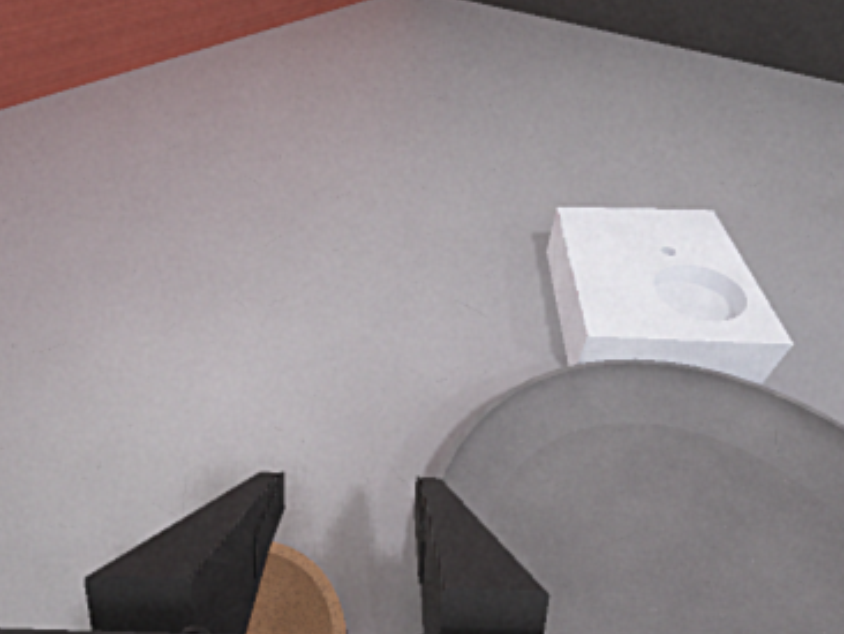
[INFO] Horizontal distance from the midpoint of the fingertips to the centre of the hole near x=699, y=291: 0.242 m
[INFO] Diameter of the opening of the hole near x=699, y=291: 0.049 m
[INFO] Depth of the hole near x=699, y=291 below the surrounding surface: 0.013 m
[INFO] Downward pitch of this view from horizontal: 43 degrees
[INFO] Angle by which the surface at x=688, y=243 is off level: 1 degree
